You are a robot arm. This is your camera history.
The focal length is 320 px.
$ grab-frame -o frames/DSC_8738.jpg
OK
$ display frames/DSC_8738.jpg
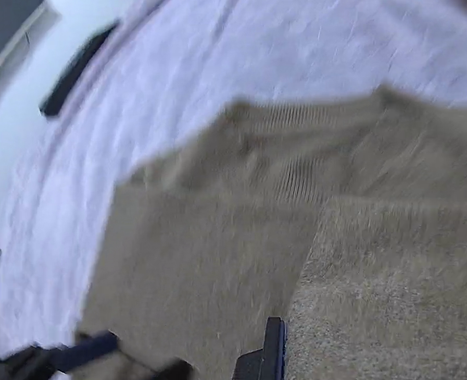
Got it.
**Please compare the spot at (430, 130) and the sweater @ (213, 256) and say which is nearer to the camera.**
The spot at (430, 130).

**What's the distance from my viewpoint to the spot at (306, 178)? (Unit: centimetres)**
~20.2 centimeters.

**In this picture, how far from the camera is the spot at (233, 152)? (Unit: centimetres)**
~24.8 centimeters.

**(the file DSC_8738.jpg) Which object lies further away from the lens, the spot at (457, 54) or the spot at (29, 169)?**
The spot at (29, 169).

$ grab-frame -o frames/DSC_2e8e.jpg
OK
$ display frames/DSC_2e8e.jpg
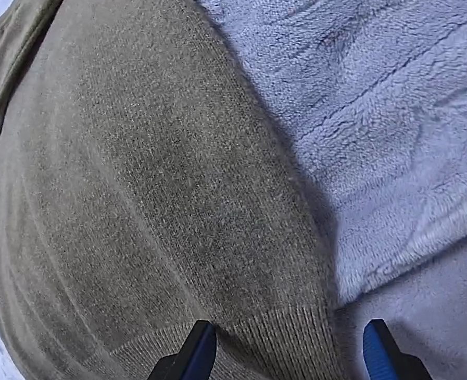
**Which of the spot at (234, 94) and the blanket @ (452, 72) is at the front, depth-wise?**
The blanket @ (452, 72).

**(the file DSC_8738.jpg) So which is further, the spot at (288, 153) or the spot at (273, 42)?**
The spot at (273, 42).

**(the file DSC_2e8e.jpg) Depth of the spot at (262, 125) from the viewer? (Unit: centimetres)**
~10.2 centimeters.

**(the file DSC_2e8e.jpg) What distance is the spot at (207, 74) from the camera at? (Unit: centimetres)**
~10.7 centimeters.

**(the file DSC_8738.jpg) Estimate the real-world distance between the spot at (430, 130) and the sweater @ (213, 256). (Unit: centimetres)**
~16.2 centimeters.

